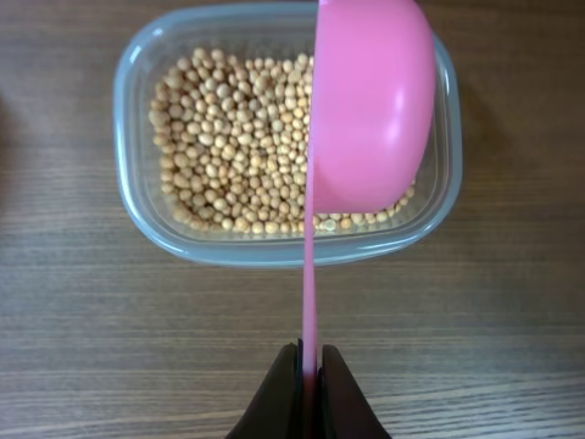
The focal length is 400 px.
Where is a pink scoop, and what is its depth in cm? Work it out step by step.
Pixel: (375, 66)
Endpoints: (312, 106), (433, 106)
Apparent span = 433 - 312 = 121 px
True span ≈ 3.3 cm
Distance from the camera = focal length * true span / apparent span = 400 * 3.3 / 121 = 10.9 cm
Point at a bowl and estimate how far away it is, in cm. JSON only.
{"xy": [254, 29], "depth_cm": 18.5}
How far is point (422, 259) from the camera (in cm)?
26.5
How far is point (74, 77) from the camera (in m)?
0.241
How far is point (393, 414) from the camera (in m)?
0.261
